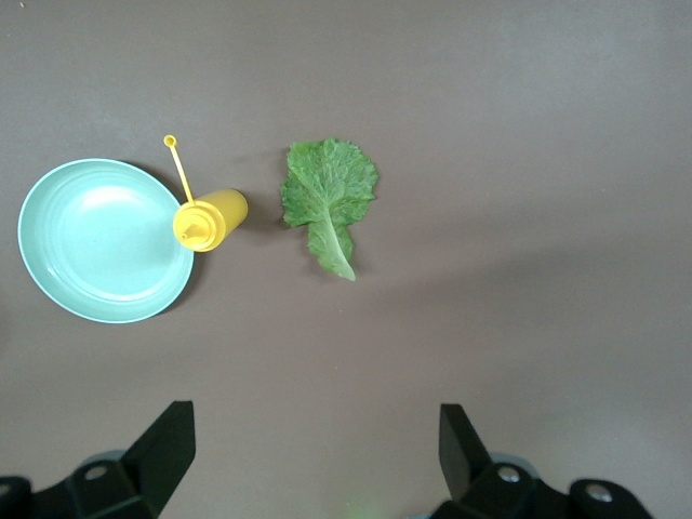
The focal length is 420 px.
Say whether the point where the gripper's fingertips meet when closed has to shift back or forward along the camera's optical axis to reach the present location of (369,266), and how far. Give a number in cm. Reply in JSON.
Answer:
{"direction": "forward", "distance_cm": 38.3}

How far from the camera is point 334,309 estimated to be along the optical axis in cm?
55.7

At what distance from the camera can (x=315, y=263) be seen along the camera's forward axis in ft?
1.773

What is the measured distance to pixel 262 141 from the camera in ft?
1.642

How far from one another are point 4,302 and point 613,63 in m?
0.814

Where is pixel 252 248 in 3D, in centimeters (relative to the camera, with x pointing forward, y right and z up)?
(53.0, -12.1, 1.7)

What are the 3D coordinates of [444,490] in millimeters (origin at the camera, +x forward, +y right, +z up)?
(640, 149, -353)

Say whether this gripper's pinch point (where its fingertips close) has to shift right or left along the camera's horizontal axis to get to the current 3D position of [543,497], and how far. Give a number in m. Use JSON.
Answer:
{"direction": "right", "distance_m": 0.058}

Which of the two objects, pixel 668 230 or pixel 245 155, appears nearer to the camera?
pixel 245 155

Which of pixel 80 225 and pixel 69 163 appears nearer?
pixel 69 163

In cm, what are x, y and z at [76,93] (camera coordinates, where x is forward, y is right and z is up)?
(47.3, -31.1, 19.2)

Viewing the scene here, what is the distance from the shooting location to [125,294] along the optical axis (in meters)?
0.523

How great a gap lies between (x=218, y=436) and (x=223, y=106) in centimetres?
44.3

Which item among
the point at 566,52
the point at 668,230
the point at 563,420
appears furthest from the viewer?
the point at 563,420

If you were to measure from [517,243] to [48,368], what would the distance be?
25.27 inches

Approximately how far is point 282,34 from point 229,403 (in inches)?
18.79

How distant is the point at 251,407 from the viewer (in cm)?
58.2

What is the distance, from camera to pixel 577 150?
20.89 inches

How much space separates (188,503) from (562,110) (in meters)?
0.748

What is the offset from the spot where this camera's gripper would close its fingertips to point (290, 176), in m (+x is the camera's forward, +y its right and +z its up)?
(0.346, -0.060, 0.163)

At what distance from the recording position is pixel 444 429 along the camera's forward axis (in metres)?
0.139

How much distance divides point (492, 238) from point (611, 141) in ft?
0.635

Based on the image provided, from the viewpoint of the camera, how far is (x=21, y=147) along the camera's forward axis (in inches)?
18.97

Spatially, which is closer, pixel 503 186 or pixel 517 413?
pixel 503 186

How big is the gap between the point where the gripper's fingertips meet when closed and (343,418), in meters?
0.463

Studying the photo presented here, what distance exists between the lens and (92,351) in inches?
21.50

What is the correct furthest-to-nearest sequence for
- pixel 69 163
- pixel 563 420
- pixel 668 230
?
pixel 563 420
pixel 668 230
pixel 69 163
